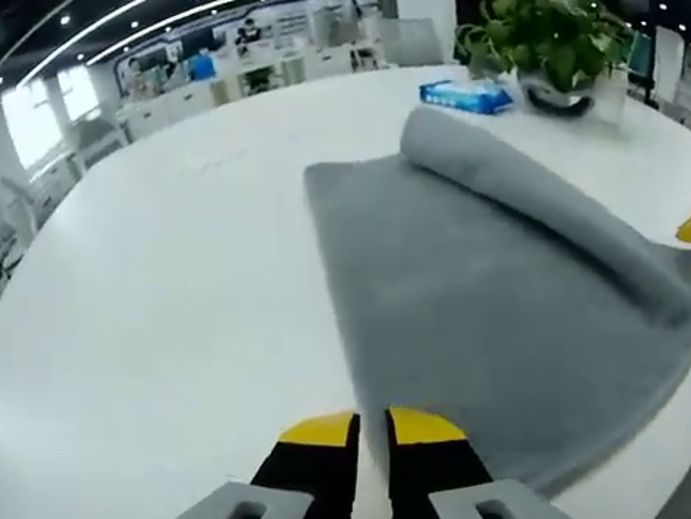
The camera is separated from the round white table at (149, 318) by 8.6 in.
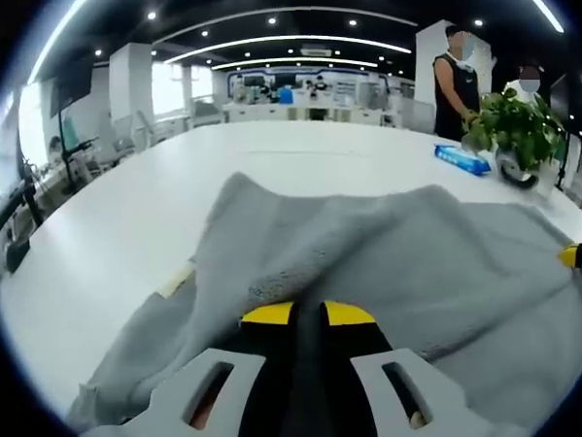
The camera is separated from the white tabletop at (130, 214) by 8.8 in.
